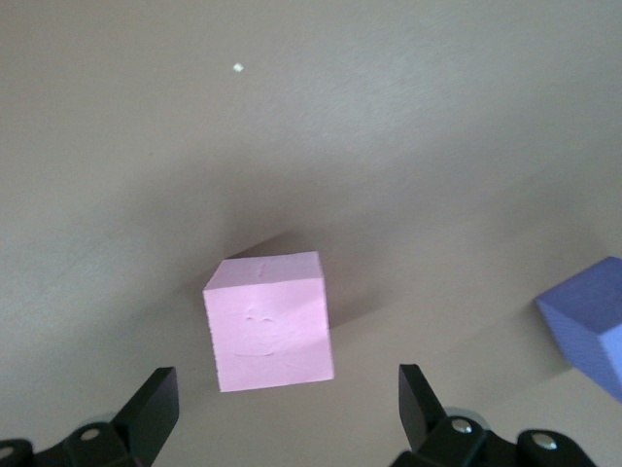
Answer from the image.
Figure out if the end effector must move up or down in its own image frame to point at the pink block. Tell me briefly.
In the picture, up.
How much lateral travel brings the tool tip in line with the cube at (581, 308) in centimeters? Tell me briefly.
18.0 centimetres right or so.
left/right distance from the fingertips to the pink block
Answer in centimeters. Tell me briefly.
My estimate is 1.5 centimetres left.
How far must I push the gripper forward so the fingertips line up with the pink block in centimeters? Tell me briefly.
Still 3.8 centimetres.
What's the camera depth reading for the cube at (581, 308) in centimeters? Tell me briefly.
The cube at (581, 308) sits about 23.3 centimetres away.
